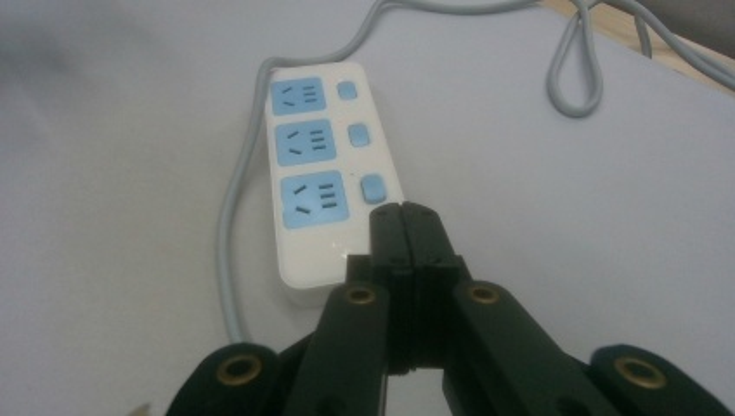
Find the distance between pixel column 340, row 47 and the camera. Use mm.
roughly 320 mm
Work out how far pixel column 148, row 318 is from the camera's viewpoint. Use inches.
roughly 7.6 in
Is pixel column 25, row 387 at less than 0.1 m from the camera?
no
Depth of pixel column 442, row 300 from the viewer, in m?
roughly 0.081 m
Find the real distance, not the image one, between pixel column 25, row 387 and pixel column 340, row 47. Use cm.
roughly 29.8 cm
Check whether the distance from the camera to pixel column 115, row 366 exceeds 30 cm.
no
